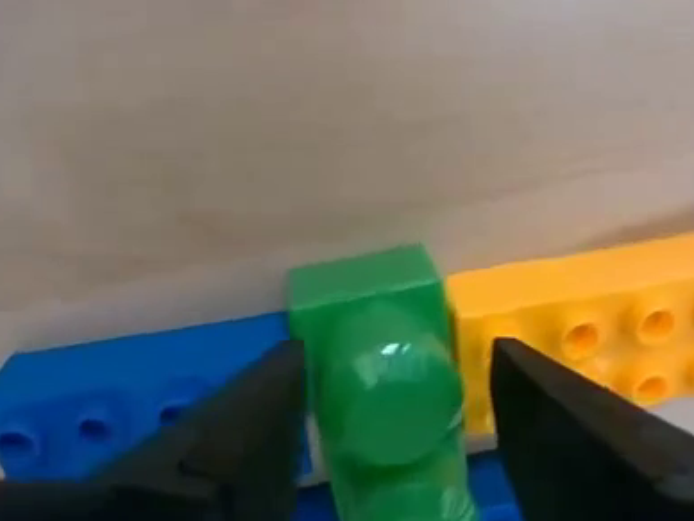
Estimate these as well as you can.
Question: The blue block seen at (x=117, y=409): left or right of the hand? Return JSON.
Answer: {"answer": "left"}

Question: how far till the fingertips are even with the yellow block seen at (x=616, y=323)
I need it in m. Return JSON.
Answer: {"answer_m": 0.009}

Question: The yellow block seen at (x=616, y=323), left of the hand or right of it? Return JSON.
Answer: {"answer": "right"}

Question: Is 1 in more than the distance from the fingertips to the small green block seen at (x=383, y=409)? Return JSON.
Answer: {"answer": true}

